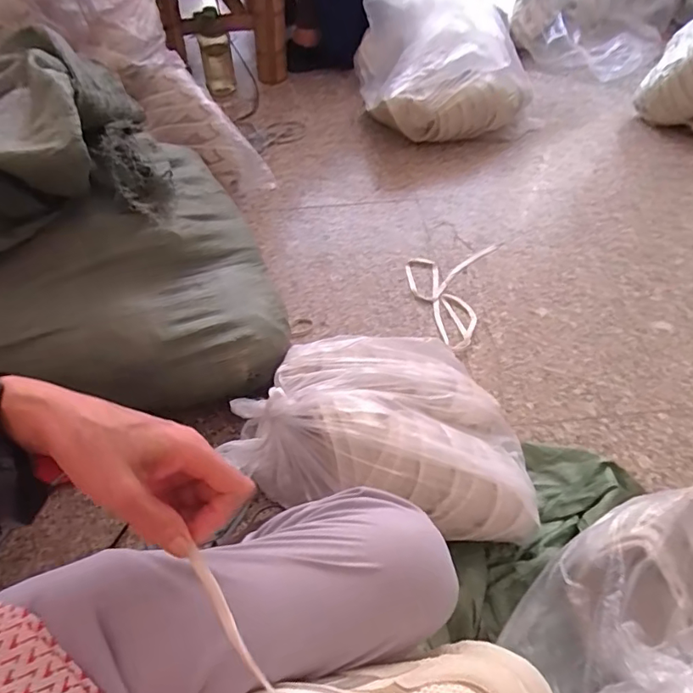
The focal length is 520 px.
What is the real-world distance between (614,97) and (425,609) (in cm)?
163.8

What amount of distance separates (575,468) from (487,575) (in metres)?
0.243

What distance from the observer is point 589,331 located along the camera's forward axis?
1.047 m

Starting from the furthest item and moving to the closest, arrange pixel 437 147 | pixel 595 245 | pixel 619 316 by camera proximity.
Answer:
pixel 437 147 > pixel 595 245 > pixel 619 316

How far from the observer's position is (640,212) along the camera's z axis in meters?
1.247

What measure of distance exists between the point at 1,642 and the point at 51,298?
47.4 centimetres

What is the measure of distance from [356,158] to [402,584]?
3.890 ft

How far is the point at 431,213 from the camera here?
1.235 m

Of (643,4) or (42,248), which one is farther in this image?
(643,4)

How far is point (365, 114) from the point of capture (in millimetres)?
1444

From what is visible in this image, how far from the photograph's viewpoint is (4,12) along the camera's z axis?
734mm

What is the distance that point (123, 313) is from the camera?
68.7cm

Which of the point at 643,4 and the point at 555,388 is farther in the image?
the point at 643,4

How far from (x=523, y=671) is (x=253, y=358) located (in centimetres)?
53.3

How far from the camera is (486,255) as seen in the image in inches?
45.43

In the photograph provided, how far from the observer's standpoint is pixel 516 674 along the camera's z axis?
0.336m

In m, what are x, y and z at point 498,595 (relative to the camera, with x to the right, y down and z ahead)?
(0.208, 0.344, 0.707)

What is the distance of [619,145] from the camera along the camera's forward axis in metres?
1.415

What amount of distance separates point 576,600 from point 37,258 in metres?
0.816

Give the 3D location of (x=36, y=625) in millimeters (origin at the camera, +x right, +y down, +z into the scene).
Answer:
(-199, 179, 313)

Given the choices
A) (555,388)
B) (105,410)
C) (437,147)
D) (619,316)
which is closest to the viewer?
(105,410)

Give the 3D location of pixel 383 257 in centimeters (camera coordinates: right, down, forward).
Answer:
(7.9, -19.3, 114.2)

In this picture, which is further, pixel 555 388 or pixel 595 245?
pixel 595 245
